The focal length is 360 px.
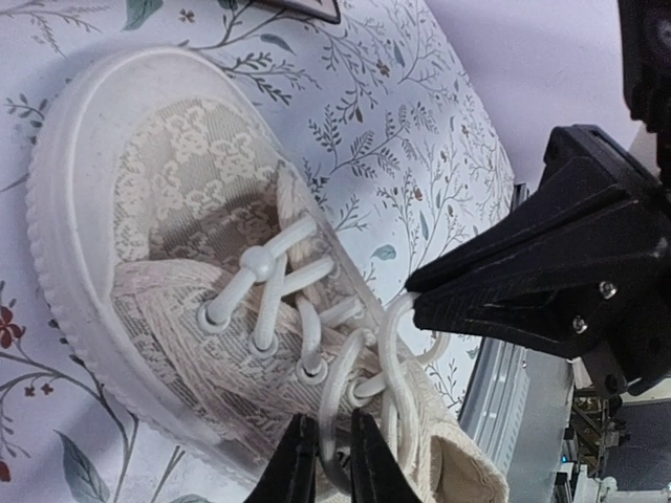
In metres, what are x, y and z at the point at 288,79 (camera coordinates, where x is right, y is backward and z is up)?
(-0.026, -0.198, 0.101)

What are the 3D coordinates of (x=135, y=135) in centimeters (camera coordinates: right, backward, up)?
(-5.1, -8.1, 2.9)

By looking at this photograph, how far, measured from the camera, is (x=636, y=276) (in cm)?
7.8

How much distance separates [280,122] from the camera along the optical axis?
18.7 cm

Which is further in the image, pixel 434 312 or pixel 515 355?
pixel 515 355

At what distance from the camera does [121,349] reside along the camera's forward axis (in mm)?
76

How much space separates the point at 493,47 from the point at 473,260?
1.698 feet

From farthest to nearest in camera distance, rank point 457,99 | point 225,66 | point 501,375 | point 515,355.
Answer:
point 457,99, point 515,355, point 501,375, point 225,66

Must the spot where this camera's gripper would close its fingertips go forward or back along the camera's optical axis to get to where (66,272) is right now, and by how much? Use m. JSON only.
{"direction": "back", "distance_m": 0.021}

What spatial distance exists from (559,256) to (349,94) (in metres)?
0.195

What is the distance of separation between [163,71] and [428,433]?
0.470 ft

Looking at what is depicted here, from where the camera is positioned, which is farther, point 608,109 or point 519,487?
point 608,109

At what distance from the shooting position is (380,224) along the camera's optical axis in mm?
233

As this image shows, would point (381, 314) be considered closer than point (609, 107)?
Yes

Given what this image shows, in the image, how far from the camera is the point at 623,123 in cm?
42.1

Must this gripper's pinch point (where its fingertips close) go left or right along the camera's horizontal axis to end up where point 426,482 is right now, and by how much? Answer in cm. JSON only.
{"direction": "right", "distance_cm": 3.1}

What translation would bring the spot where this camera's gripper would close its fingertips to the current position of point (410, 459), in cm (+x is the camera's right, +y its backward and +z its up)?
(2.3, 0.0, -1.3)

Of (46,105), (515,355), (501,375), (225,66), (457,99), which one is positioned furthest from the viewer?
(457,99)

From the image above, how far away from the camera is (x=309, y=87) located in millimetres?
210

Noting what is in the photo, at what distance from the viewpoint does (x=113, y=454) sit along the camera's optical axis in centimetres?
9.7

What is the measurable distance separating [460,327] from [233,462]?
83 millimetres

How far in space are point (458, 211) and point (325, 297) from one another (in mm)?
257

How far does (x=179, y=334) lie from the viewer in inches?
3.22

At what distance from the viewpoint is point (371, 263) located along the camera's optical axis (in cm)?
21.9

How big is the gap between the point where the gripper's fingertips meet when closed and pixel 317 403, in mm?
9

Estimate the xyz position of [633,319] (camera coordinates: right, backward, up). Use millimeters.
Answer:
(107, -94, -26)

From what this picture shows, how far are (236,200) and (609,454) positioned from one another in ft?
11.789
